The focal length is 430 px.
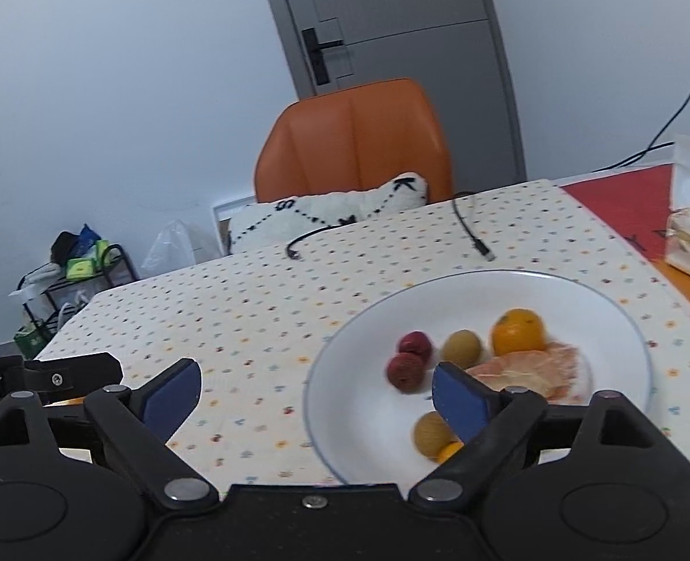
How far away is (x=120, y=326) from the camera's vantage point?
1.629 feet

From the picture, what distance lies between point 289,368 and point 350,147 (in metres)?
0.744

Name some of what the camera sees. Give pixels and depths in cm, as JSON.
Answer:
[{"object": "plate", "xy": [359, 435], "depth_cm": 24.7}, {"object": "peeled citrus", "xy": [532, 372], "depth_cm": 22.6}]

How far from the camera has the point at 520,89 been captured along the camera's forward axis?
153.8 centimetres

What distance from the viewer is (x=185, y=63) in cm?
153.6

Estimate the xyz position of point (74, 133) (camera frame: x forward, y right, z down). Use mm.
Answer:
(1621, -1244, -675)

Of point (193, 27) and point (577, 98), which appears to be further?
point (193, 27)

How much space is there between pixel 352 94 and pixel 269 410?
859mm

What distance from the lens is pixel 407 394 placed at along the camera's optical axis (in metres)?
0.279

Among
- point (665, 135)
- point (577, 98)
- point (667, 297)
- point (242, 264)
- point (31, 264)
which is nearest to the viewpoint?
point (667, 297)

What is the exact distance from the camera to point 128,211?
5.938ft

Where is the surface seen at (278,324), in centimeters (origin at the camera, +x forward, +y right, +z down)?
(41.0, -6.4, 4.3)

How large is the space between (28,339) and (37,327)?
0.338 ft

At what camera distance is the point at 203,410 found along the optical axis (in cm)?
32.1

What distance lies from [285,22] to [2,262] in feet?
6.595

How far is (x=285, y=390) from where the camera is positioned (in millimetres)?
323

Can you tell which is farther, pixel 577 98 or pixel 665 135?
pixel 577 98

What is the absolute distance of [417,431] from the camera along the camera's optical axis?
224 millimetres
